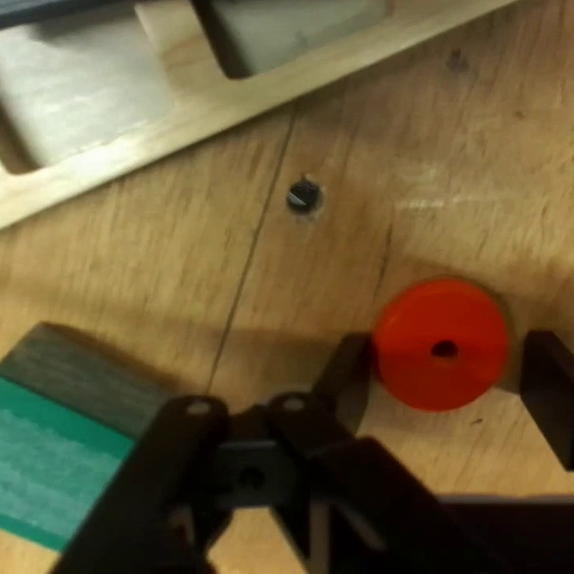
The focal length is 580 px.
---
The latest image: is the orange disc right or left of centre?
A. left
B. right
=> B
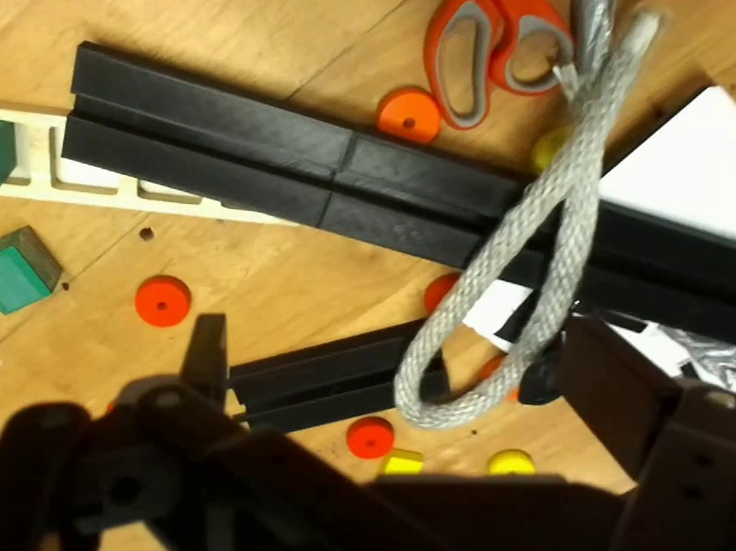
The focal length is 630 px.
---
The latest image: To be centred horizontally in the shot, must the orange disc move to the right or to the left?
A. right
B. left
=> A
